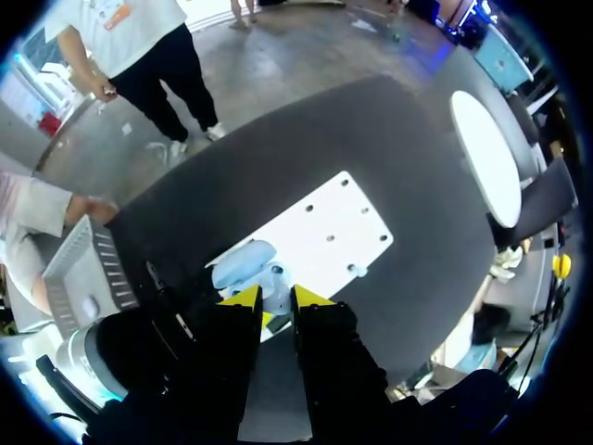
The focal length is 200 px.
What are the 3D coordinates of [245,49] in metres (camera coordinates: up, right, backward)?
(1.510, -0.362, -1.268)

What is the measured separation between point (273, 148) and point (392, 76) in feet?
1.471

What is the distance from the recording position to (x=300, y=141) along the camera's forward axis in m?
0.345

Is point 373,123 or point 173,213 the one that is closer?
point 173,213

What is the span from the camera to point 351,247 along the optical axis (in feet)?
1.011

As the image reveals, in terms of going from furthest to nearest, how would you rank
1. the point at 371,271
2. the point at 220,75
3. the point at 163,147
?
the point at 220,75
the point at 163,147
the point at 371,271

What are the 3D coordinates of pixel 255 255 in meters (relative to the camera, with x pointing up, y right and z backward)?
(-0.024, -0.019, -0.120)

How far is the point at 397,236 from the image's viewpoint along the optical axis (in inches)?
12.57

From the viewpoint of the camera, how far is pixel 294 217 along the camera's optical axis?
31.3cm

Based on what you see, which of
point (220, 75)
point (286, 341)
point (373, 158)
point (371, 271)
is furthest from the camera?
point (220, 75)

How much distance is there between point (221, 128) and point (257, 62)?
0.746m

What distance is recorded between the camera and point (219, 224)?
0.309 m

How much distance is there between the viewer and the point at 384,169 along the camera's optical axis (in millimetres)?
343

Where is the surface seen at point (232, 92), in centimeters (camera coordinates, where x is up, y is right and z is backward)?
(88.3, -37.6, -115.8)

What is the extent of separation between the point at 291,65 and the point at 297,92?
348 mm

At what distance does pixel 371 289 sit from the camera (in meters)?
0.300

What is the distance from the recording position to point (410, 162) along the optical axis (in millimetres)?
350

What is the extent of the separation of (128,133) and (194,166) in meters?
1.467

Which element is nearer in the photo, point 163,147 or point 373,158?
point 373,158

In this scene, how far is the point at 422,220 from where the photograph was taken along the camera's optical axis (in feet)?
1.075

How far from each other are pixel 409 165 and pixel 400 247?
17.6 centimetres

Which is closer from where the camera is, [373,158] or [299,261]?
[299,261]

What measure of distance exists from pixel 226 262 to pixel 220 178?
9.45 inches
